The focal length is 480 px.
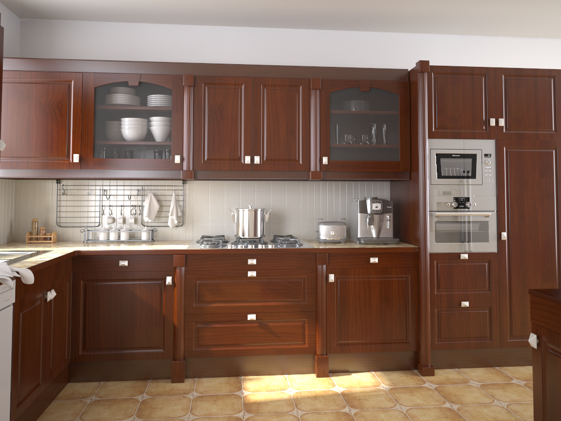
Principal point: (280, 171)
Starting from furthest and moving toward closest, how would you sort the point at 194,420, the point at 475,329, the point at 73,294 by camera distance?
the point at 475,329, the point at 73,294, the point at 194,420

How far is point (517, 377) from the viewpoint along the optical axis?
3.06m

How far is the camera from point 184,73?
3.23 metres

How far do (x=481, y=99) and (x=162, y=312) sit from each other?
252 cm

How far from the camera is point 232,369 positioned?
10.1 feet

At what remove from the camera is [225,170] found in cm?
321

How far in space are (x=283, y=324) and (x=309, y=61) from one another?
1.97m

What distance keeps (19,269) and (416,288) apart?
91.5 inches

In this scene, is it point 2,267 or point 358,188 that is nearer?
point 2,267

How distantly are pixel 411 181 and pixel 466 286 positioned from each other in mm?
779

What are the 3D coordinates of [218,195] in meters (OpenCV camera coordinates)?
(-0.47, 0.18, 3.66)

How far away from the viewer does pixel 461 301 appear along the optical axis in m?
3.22

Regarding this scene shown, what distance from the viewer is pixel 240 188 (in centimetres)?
368

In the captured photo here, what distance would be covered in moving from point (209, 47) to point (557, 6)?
2480 mm

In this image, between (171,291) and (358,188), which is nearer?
(171,291)

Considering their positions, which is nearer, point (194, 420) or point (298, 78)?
point (194, 420)

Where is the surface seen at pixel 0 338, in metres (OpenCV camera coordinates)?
(-1.17, 0.70, 2.03)

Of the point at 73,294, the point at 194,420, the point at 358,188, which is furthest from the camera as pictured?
the point at 358,188

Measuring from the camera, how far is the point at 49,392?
8.69 feet

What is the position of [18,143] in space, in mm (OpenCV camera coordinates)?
(-1670, -181, 3084)

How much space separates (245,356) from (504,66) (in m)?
3.01

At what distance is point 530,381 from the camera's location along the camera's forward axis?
300 cm

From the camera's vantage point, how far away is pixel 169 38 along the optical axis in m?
3.67
